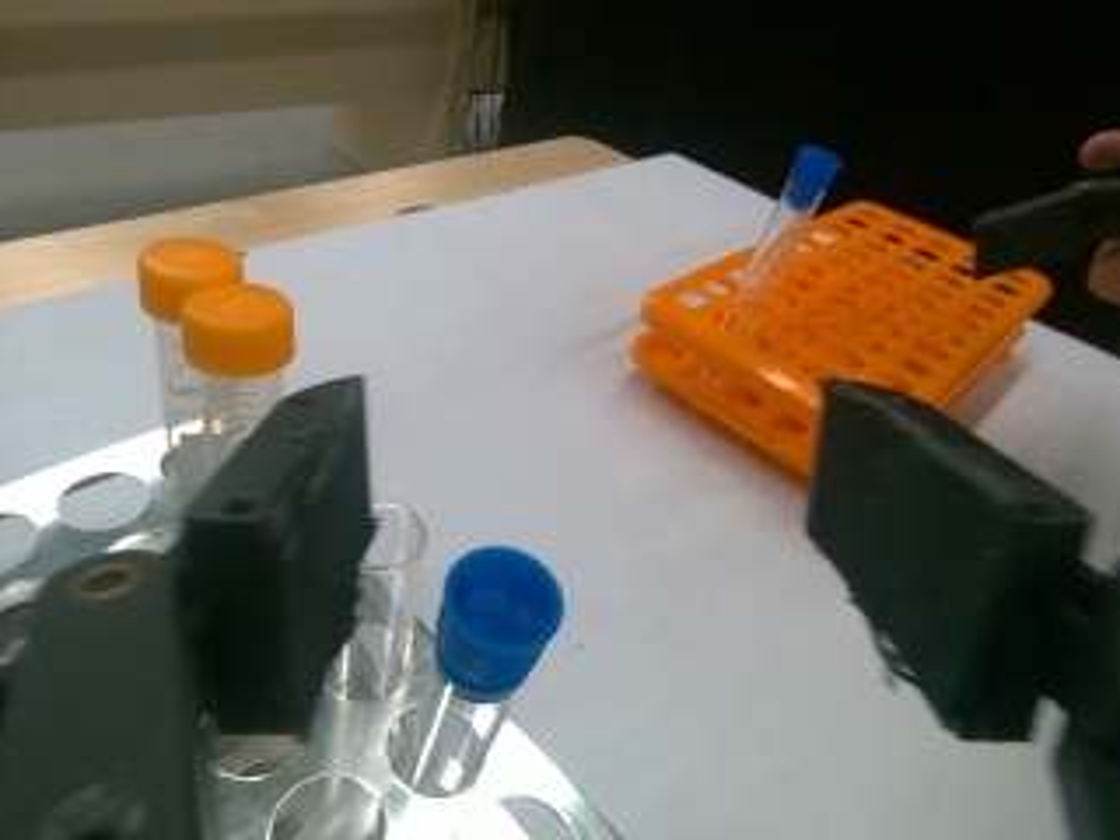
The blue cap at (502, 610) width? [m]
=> 0.016m.
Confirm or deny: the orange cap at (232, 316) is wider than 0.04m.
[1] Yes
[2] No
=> [2]
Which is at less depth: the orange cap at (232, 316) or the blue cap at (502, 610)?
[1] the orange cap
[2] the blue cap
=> [2]
